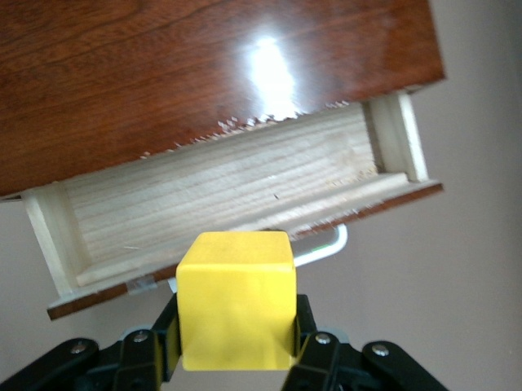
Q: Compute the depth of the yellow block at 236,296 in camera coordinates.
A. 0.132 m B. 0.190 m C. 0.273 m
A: A.
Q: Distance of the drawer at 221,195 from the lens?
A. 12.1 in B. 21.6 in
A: A.
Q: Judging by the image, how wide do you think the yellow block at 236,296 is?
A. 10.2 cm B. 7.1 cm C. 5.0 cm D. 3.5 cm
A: C.
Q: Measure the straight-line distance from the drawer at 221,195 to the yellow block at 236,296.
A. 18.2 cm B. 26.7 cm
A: A.
